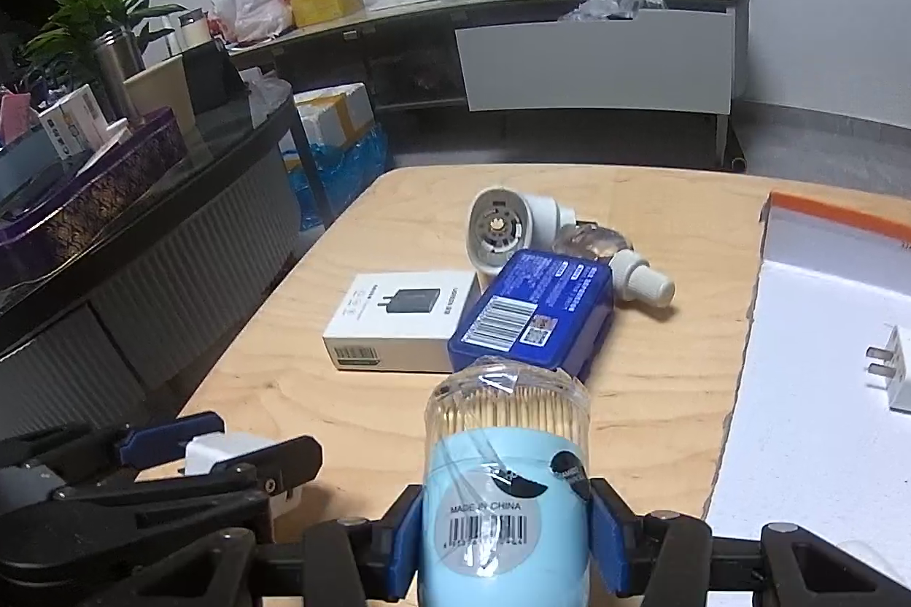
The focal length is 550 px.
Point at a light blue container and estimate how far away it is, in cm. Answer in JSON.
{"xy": [505, 553], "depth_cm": 10.3}
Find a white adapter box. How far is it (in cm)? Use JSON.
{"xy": [395, 319], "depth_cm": 27.3}
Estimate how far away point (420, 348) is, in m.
0.27
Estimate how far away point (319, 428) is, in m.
0.26
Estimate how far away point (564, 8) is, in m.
1.01
